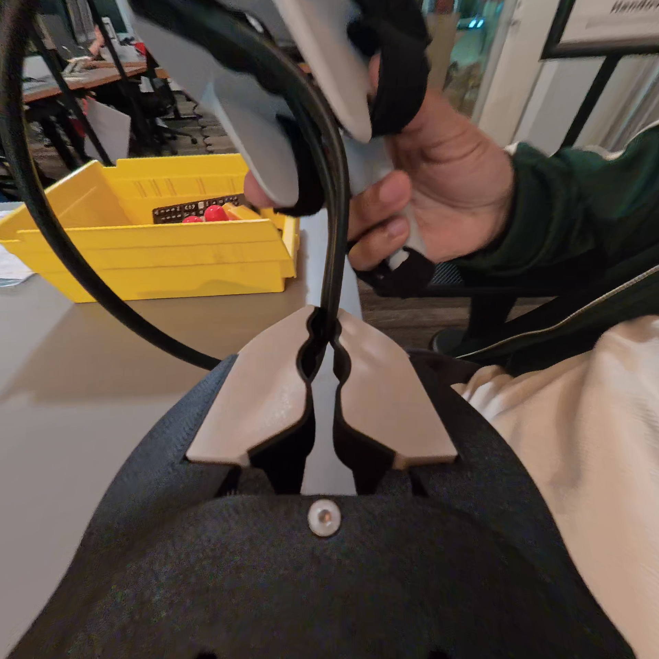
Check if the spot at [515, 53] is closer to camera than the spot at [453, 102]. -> Yep
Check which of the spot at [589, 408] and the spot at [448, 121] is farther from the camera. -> The spot at [589, 408]
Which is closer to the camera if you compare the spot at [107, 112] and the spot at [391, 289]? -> The spot at [391, 289]
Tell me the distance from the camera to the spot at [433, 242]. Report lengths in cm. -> 18.3 centimeters
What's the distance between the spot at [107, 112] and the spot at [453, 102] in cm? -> 372.0 centimeters
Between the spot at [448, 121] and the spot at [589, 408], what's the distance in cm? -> 19.4 centimeters
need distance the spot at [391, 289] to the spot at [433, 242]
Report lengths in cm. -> 5.0 centimeters
